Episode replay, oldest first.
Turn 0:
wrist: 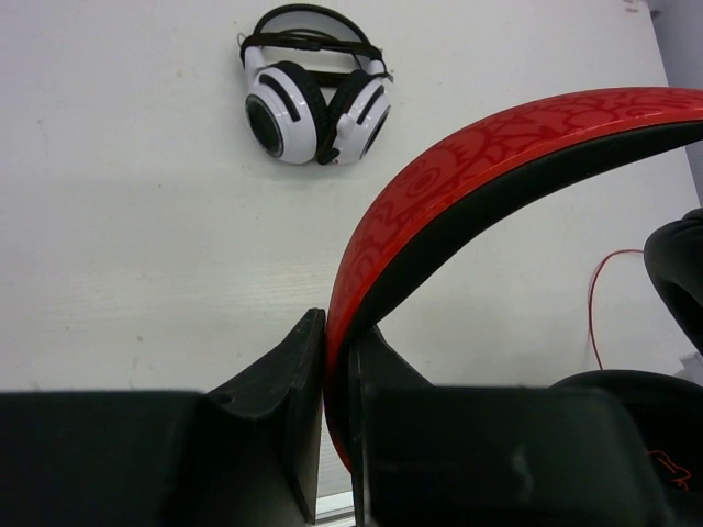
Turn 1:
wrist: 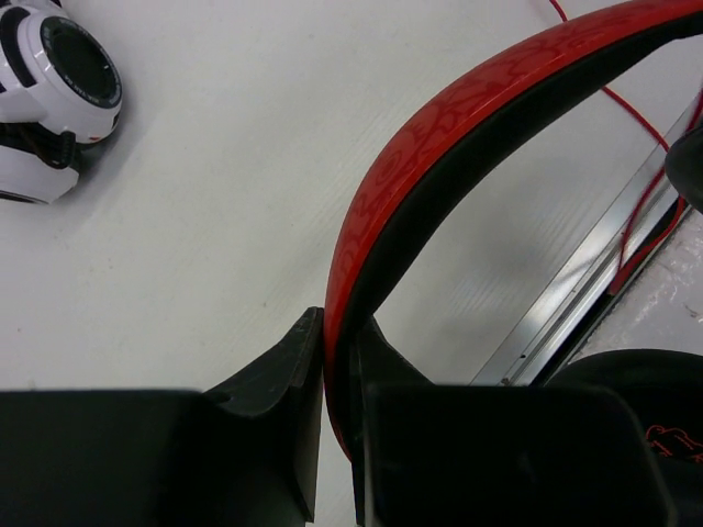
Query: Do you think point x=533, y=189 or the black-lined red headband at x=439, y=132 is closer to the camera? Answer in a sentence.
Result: The black-lined red headband at x=439, y=132 is closer to the camera.
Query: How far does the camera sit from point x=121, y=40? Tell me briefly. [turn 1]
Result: I'd estimate 36.6 cm.
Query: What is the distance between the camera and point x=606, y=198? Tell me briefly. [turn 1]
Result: I'd say 31.5 cm.
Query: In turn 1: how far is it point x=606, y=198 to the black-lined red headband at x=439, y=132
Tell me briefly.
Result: It comes to 27.5 cm.
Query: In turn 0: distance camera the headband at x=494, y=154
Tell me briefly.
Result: It's about 9.1 cm away.
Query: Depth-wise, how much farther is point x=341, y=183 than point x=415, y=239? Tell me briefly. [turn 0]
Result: Point x=341, y=183 is farther by 40.3 cm.
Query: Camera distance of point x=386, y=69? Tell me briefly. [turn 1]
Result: That's 33.8 cm.
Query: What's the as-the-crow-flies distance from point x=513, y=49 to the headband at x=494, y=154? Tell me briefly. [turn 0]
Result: Close to 65.5 cm.
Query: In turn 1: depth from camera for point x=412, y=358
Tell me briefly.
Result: It's roughly 32.8 cm from the lens.
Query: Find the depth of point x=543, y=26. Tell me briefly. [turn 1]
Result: Maybe 32.4 cm.
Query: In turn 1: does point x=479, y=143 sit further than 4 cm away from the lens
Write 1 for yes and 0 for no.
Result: 1
